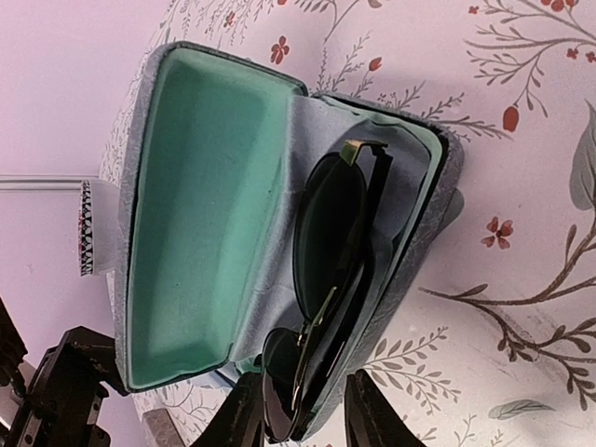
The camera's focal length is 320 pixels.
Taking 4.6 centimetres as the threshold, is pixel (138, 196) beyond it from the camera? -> yep
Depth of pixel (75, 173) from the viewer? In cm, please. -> 60.9 centimetres or so.
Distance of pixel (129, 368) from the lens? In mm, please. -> That's 123 millimetres.
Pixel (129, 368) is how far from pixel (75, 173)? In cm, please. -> Close to 68.2 centimetres.
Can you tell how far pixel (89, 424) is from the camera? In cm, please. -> 16.0 centimetres from the camera.
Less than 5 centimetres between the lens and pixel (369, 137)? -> nope
